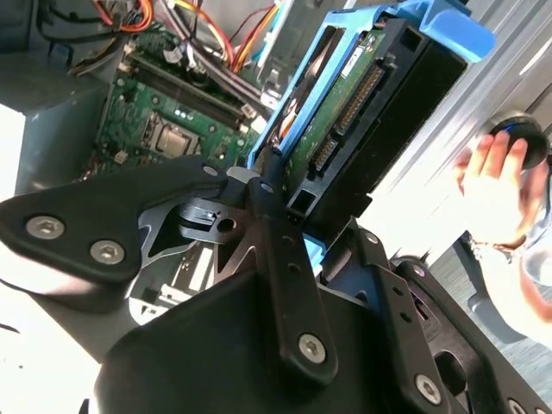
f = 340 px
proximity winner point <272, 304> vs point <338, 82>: Point <272, 304>.
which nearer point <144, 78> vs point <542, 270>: Point <144, 78>.
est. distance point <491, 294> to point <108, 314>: 68.7 centimeters.
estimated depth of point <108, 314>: 6.7 centimeters.
